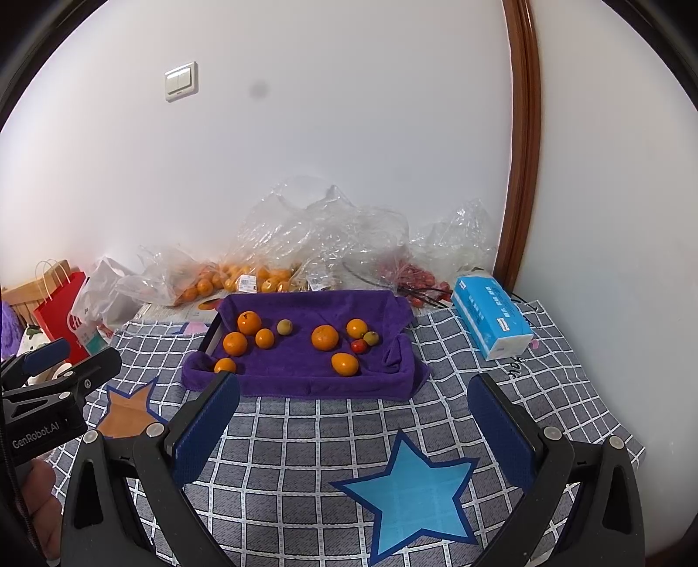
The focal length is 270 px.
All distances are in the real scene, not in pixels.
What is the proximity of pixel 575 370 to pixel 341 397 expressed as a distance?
1.382ft

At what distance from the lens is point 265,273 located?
1.827 ft

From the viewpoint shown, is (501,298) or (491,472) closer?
(491,472)

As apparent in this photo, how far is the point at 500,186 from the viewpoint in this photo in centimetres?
56.1

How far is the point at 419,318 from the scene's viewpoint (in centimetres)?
47.7

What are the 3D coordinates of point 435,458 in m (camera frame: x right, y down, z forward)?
(0.096, 0.190, 0.266)

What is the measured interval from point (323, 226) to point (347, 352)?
9.81 inches

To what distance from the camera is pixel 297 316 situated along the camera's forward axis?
19.19 inches

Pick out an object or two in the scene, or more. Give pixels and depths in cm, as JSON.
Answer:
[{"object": "purple towel", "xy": [305, 380], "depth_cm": 33.5}, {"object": "small red fruit", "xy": [358, 346], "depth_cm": 40.4}, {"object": "blue tissue pack", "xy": [493, 323], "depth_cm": 37.3}]

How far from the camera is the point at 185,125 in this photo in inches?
16.84

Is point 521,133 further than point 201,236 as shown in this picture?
No

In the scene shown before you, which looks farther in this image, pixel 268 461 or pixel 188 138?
pixel 188 138

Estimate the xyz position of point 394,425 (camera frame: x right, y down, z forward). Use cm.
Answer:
(5.0, 16.1, 30.8)

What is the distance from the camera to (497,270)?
2.202 feet

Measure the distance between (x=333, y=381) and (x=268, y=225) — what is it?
35.4 cm

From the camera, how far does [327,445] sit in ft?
0.954

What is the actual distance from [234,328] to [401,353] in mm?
295

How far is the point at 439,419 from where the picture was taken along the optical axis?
0.305 metres
